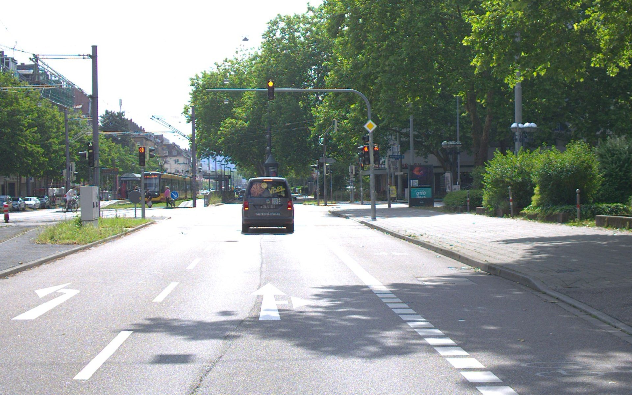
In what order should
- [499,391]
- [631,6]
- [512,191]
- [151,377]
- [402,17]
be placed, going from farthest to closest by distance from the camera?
[402,17] > [512,191] > [631,6] > [151,377] > [499,391]

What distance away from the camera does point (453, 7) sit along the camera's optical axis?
68.9 meters

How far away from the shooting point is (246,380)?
8715mm

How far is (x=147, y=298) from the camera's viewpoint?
1522cm

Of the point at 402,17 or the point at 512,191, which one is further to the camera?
the point at 402,17

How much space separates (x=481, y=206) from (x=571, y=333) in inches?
1543

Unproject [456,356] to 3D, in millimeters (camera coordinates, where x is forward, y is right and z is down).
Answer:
(9945, 1260, 1427)

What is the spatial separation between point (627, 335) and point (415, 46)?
52.3 m

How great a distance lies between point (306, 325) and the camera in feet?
40.3

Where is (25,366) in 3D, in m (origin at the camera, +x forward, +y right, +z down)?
(9.33, -2.39, 1.42)

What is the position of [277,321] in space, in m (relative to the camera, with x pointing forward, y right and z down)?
(12.62, -0.40, 1.42)

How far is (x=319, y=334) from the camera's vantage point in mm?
11441

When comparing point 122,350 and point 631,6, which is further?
point 631,6

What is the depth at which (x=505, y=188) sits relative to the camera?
4363 centimetres

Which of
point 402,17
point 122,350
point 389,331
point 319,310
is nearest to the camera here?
point 122,350

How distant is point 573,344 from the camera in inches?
425

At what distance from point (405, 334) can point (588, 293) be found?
5.06 m

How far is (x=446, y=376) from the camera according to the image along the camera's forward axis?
29.3ft

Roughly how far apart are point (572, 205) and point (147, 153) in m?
19.8

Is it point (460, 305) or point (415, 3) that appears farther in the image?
point (415, 3)

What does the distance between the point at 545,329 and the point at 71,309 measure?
5.68 m

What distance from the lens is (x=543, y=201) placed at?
3793cm

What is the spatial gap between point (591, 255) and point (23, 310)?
38.9 feet
